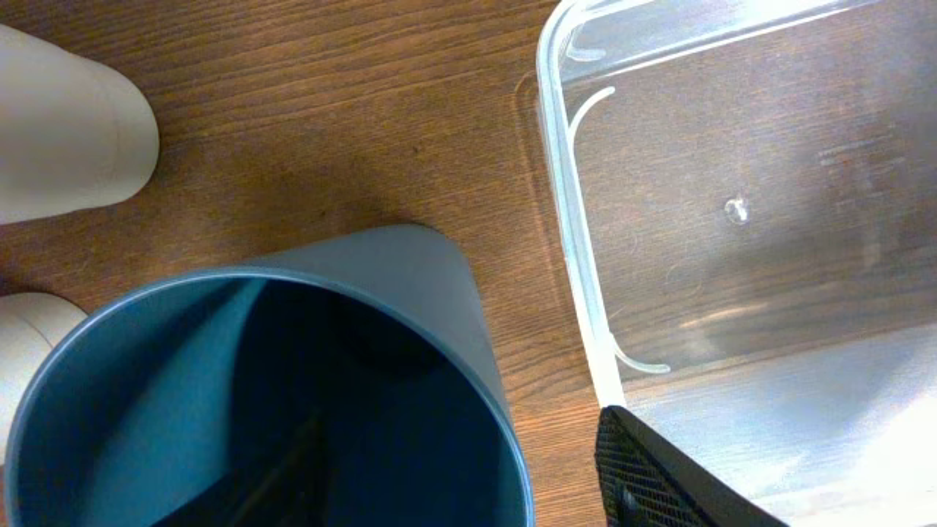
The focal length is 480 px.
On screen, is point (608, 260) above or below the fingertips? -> above
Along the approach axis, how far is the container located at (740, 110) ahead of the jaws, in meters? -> roughly 0.164 meters
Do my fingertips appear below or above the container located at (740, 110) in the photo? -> below
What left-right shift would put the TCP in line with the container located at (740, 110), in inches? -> 5.1 inches to the right
